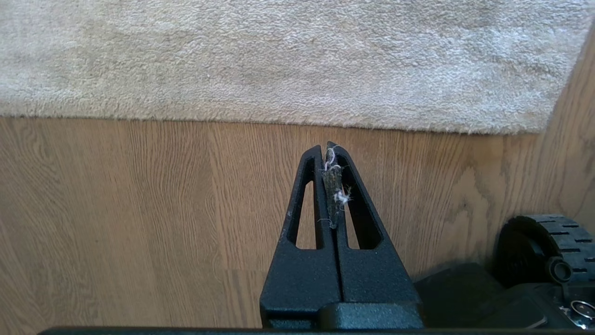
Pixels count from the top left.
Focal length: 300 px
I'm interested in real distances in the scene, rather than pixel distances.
<question>Based on this photo, what's the distance between point (153, 224) and point (439, 146)? Reply in plain English.</question>
<answer>About 49.0 centimetres.</answer>
<question>Say the depth of point (439, 146). Reply in plain English.</question>
<answer>Its depth is about 45.0 centimetres.</answer>
<question>Which of point (124, 130) and point (216, 241) is the camera farther from? Reply in plain English.</question>
<answer>Looks like point (216, 241).</answer>
<question>Say which is more distant from the camera: point (530, 99) or point (153, 224). Reply in plain English.</question>
<answer>Point (153, 224) lies farther out.</answer>
<question>Point (569, 238) is how far from the camera? Reply in plain English.</question>
<answer>About 39.1 centimetres from the camera.</answer>
<question>How far off is point (358, 13) from whoever took this picture? Reply in plain English.</question>
<answer>Depth: 37.4 centimetres.</answer>
